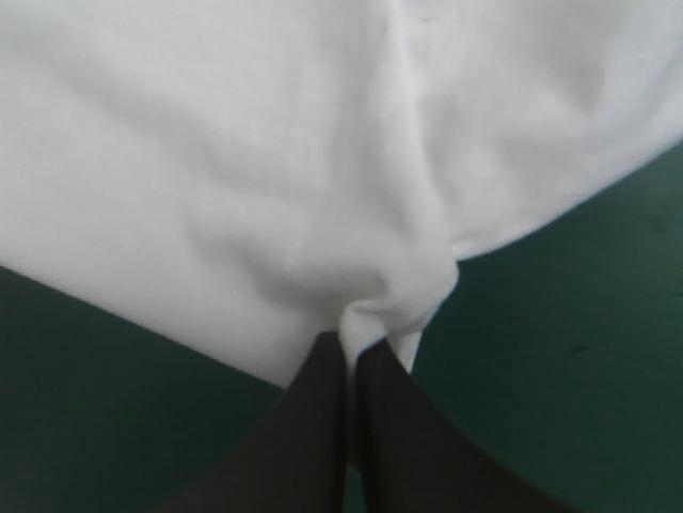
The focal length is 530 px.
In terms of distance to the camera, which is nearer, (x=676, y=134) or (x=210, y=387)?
(x=676, y=134)

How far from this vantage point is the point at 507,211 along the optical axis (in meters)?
0.128

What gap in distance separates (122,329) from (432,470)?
0.419ft

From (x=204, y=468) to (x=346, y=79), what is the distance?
0.452ft

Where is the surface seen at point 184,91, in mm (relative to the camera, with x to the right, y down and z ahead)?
(-38, -34, 129)

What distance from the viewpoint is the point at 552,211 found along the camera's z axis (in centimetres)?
13.0

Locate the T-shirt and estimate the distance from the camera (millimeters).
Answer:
[267, 139], 130 millimeters

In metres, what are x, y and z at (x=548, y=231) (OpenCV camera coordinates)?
(0.052, 0.000, 0.134)

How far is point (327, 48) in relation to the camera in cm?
12.4

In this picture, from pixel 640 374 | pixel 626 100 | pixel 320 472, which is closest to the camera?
pixel 320 472

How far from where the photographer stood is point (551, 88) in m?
0.117

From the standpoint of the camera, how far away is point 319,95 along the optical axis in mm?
128

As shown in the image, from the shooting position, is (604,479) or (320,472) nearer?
(320,472)

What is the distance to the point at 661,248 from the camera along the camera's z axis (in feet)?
0.426

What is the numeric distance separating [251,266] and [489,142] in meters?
0.067

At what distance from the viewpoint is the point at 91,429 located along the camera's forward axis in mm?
184

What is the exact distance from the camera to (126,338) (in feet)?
0.550

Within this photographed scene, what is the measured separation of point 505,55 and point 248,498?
0.102m
